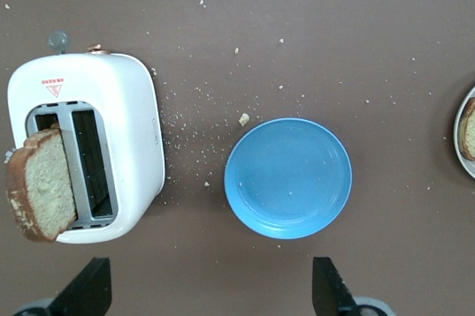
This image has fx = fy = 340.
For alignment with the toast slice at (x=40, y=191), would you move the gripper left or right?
Left
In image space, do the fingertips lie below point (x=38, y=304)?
No
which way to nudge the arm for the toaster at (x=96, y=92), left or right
Left
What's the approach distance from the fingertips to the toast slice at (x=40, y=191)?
About 172mm
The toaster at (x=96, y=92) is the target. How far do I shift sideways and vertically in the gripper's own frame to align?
139mm left / 90mm up
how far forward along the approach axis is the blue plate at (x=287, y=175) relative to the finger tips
About 383mm
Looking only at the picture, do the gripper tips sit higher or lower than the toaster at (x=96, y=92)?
Lower
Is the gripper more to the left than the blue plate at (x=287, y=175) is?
Yes
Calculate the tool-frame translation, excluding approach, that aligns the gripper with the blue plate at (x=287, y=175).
95mm right / 35mm down
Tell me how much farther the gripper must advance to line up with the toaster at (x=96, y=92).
About 212mm
